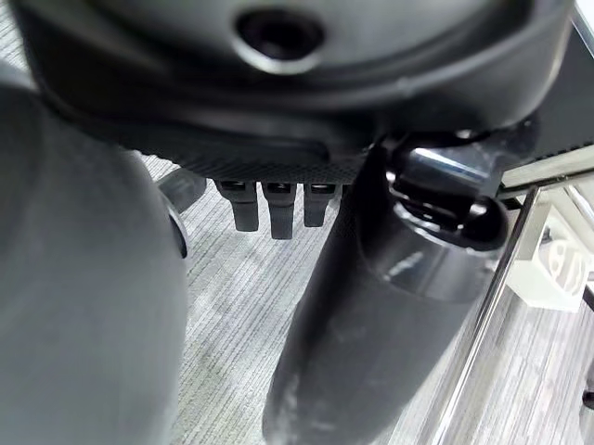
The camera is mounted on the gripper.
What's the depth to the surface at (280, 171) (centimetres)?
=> 7.5 cm
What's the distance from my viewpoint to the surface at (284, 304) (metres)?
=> 0.630 m
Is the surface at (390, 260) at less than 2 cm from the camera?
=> Nope
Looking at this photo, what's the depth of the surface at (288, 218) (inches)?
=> 6.1 in
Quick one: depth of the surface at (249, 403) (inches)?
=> 23.2 in
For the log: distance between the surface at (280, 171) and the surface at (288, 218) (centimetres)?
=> 8.1 cm
